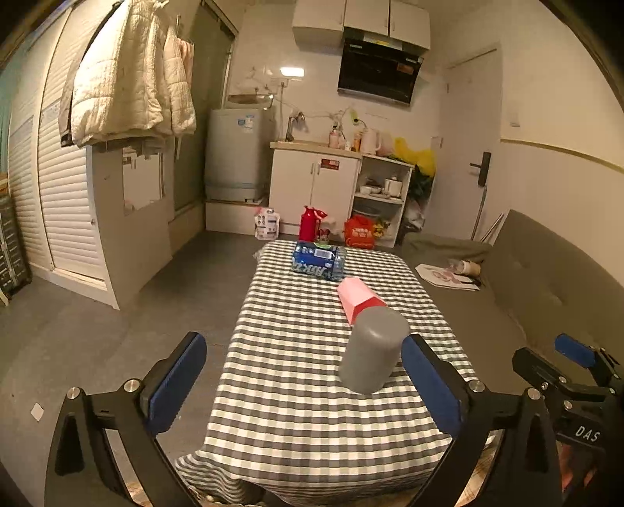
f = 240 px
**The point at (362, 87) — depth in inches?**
67.1 inches.

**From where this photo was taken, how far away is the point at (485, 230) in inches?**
48.4 inches.

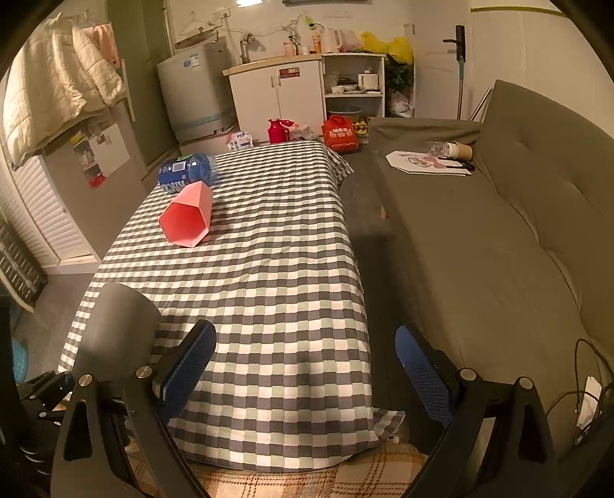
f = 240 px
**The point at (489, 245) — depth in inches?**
19.4 inches.

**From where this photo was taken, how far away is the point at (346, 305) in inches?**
8.1 inches.

